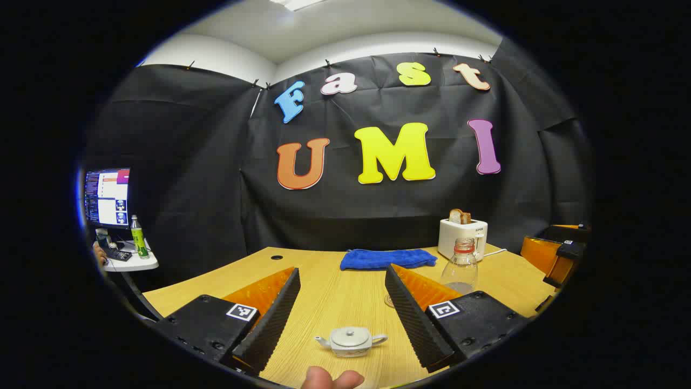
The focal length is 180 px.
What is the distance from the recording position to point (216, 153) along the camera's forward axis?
76.2cm

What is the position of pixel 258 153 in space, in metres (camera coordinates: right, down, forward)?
(-0.505, -0.311, 0.911)

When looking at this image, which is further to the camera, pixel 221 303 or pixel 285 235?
pixel 285 235

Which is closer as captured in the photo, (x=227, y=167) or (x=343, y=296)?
(x=343, y=296)

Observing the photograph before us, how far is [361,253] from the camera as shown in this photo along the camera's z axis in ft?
2.120

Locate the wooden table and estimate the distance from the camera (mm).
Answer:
(334, 296), 377 mm

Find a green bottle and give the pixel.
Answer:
[138,237]

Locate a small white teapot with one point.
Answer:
(350,341)

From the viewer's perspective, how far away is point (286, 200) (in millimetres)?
836

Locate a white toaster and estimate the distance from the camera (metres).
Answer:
(462, 232), 0.449 metres

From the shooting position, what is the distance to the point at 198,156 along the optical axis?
0.665 metres

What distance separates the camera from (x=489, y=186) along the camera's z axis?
0.574m

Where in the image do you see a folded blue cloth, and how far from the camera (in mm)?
(387, 258), 562 mm

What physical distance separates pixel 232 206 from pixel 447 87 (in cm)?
143.4

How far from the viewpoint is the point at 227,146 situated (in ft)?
2.708

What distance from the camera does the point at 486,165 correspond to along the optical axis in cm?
56.8

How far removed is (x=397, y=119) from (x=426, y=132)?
15.5 cm

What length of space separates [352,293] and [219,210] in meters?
0.830

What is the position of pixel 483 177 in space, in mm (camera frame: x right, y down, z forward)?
(632, -110, 583)

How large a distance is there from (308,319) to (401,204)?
58.9 cm

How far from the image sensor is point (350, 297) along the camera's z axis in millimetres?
371

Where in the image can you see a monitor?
(107, 197)

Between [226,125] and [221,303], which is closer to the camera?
[221,303]
